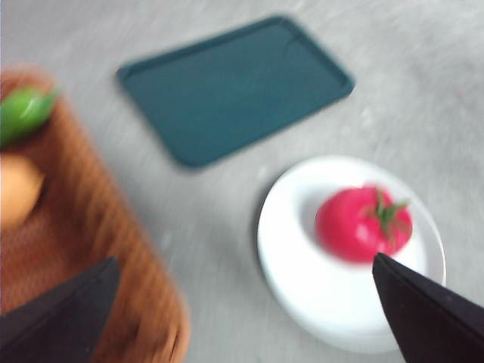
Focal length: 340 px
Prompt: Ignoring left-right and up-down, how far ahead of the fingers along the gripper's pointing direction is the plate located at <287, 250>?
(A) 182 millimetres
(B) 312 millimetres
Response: A

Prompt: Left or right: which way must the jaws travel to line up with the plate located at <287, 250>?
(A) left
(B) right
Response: B

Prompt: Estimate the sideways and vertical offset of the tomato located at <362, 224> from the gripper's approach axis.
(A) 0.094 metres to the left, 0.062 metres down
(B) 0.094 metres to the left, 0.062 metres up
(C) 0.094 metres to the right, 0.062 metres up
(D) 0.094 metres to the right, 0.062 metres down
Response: D

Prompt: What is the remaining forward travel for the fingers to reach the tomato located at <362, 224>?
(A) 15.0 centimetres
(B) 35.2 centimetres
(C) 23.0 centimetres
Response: A

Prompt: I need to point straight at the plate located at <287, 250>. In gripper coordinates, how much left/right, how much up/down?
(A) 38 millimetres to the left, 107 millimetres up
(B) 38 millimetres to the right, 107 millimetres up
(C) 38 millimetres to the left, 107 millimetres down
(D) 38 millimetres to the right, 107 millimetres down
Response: D

